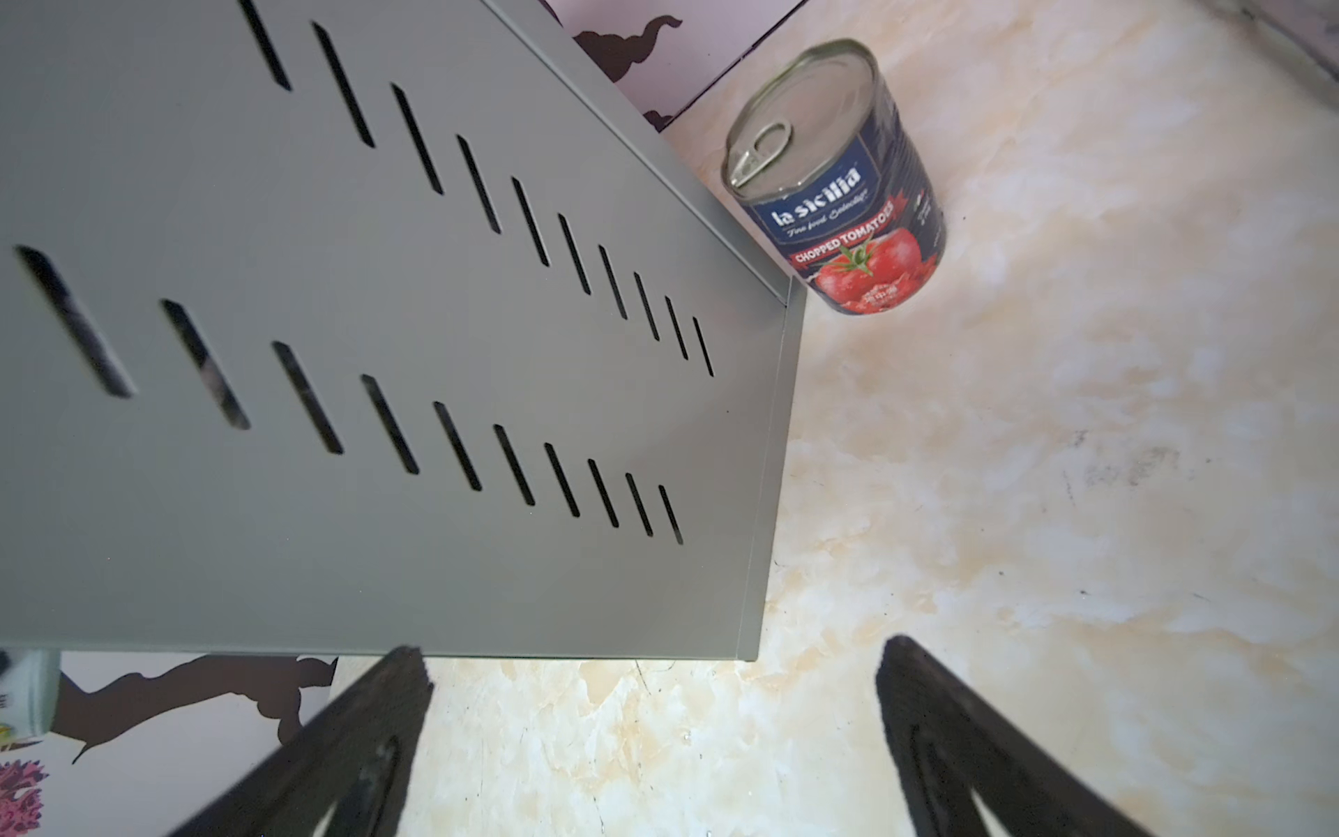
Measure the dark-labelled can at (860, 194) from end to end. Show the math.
Real size ≈ 12.2 cm
Edge pixels: (768, 84), (928, 276)
Apparent size = √((928 - 768)² + (276 - 84)²) = 250 px
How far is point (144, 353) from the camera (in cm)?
9.8
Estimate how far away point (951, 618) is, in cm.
19.7
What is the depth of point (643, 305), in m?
0.202
